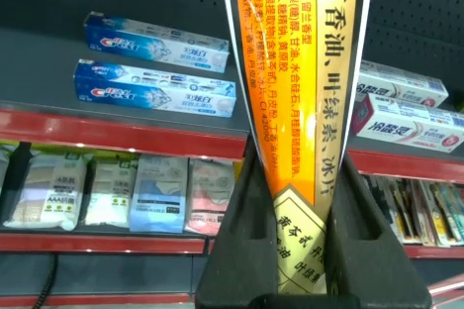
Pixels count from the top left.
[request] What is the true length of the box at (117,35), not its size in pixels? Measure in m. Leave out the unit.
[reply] 0.197
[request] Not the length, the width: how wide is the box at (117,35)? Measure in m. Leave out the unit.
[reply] 0.050
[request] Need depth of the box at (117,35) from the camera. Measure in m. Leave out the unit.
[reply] 0.458
